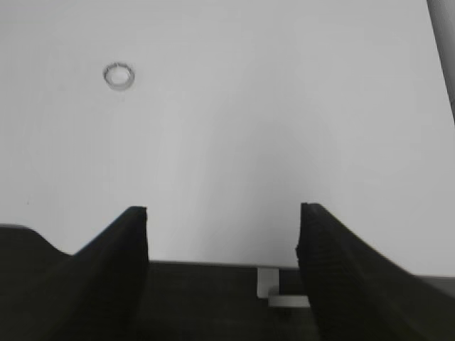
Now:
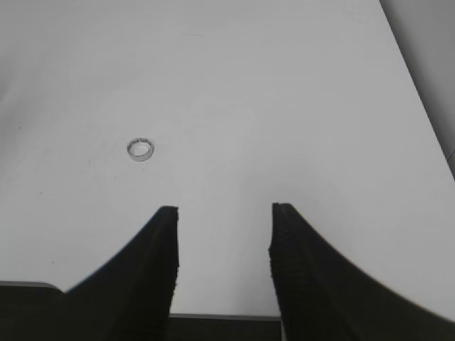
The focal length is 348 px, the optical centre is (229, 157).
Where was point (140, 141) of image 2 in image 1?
[118, 65]
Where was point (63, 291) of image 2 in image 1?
[39, 235]
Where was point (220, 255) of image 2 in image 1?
[210, 201]
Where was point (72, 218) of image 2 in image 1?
[43, 154]
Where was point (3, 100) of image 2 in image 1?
out of view
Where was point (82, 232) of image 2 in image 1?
[56, 171]
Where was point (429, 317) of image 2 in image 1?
on the gripper
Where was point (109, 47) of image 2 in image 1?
out of view
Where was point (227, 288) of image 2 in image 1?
[216, 235]
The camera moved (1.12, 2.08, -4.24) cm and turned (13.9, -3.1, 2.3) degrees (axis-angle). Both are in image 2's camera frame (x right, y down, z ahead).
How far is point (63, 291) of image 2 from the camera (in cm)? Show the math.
In image 1: (39, 235)
Lens distortion: small
Without the rotation = (39, 235) rotated by (-13.9, 3.1, -2.3) degrees = (52, 335)
Disparity in y = 335 - 291 = 44 px
Pixels from centre = 335 - 157 = 178 px
Depth = (focal length * move down - pixels from centre * move ahead) / disparity = (348 * 2.08 - 178 * (-4.24)) / 44 = (723.84 - (-754.72)) / 44 = 1478.56 / 44 = 33.6 cm
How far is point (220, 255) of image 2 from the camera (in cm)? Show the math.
In image 1: (210, 201)
Lens distortion: small
Without the rotation = (210, 201) rotated by (-13.9, 3.1, -2.3) degrees = (232, 292)
Disparity in y = 292 - 255 = 37 px
Pixels from centre = 292 - 157 = 135 px
Depth = (focal length * move down - pixels from centre * move ahead) / disparity = (348 * 2.08 - 135 * (-4.24)) / 37 = (723.84 - (-572.4)) / 37 = 1296.24 / 37 = 35.0 cm
